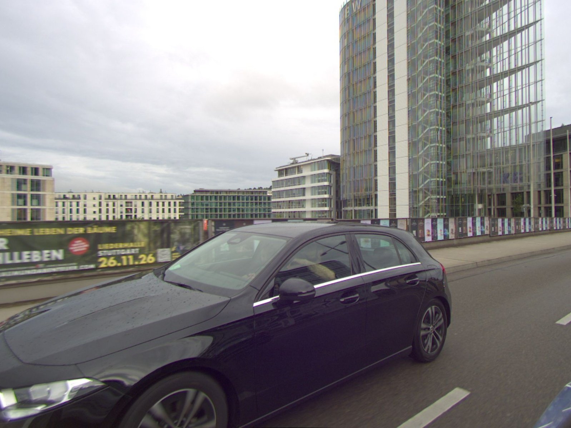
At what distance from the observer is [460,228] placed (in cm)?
1512

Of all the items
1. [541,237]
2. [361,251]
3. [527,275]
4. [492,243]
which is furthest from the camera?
[541,237]

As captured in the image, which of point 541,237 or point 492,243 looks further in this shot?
point 541,237

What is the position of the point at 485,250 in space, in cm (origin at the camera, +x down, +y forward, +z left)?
(130, 1304, -746)

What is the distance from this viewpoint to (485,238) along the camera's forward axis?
17020 mm

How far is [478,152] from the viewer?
74.3 meters

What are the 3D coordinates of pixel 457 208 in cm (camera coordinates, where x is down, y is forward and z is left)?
(-124, 7889, -3861)

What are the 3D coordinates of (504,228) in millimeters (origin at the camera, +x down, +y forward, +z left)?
(742, 18591, -11611)

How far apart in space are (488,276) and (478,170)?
7595cm

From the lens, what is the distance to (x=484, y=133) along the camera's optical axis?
73.9 metres

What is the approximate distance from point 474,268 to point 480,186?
243 feet

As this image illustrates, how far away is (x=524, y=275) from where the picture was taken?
858 cm

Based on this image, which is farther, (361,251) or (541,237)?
(541,237)

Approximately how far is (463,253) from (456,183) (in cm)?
7456

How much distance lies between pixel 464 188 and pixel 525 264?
245 feet

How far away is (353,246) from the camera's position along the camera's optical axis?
4.95m

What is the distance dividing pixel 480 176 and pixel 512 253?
7341 cm

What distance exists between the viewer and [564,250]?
48.2 feet

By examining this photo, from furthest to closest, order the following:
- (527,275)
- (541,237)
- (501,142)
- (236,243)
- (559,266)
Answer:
(501,142) → (541,237) → (559,266) → (527,275) → (236,243)

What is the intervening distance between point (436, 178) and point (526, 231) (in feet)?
189

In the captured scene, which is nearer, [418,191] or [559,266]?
[559,266]

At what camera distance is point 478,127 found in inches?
2922

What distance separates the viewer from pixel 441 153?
75574mm
